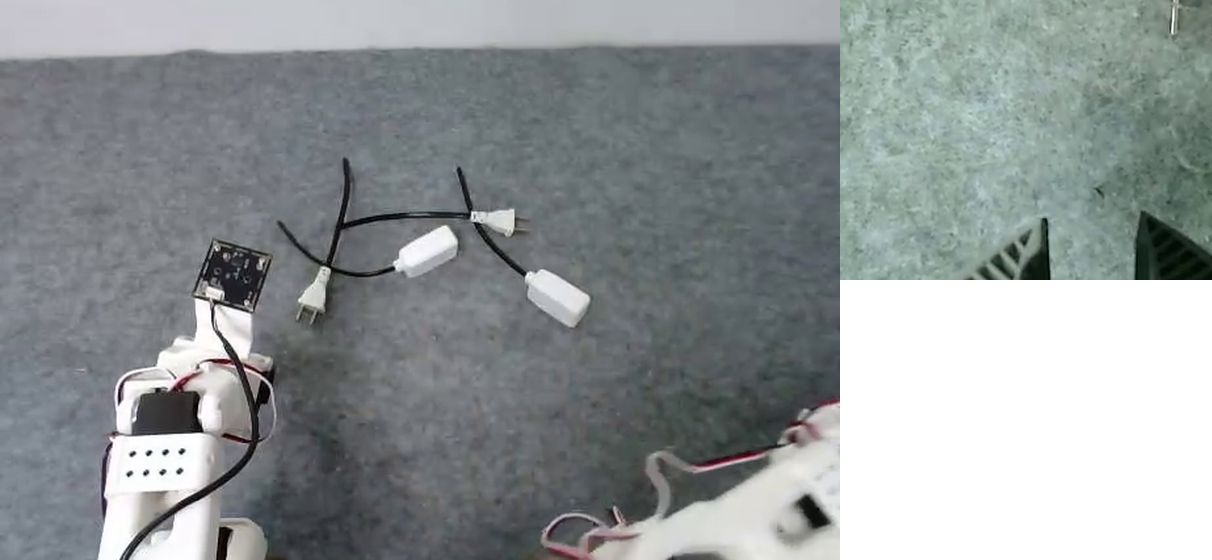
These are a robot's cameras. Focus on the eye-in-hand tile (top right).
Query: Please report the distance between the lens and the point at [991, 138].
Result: Roughly 0.147 meters from the viewpoint.
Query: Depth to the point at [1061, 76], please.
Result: About 0.144 meters.
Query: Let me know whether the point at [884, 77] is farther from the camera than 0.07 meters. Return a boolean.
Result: true
